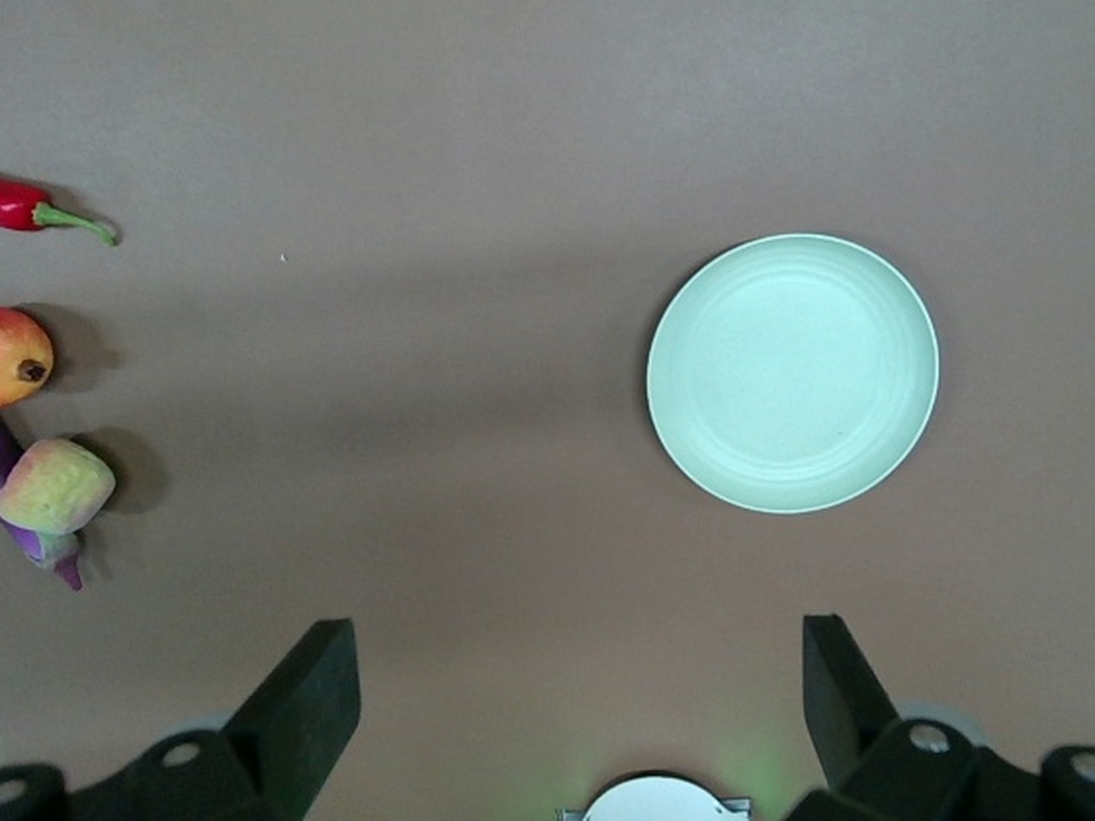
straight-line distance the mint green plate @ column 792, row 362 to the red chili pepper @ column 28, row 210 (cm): 58.8
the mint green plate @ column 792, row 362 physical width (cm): 22.4
